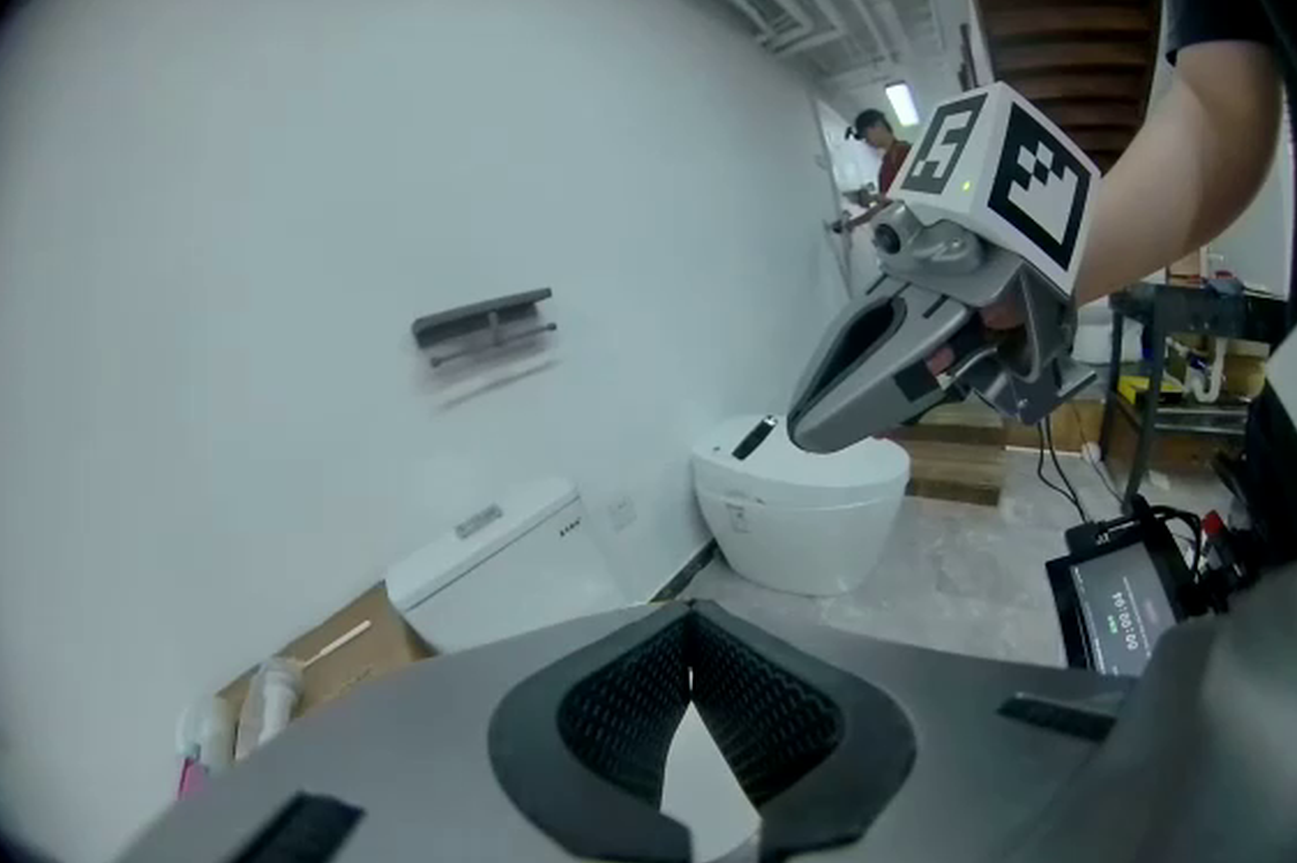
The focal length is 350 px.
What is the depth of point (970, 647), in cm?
72.4
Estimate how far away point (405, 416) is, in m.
0.589
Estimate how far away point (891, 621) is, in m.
0.899
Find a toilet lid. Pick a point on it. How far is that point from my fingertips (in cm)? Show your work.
Where the fingertips would meet: at (715, 584), depth ≈ 11.0 cm
Toilet lid: at (776, 474), depth ≈ 96.5 cm
Ahead = object depth - fingertip depth = 96.5 - 11.0 = 85.5 cm
Right of the fingertips ≈ 23.2 cm
Down from the fingertips ≈ 8.9 cm
Total distance = √(ahead² + right² + down²) = √(85.5² + 23.2² + 8.9²) = 89.0 cm
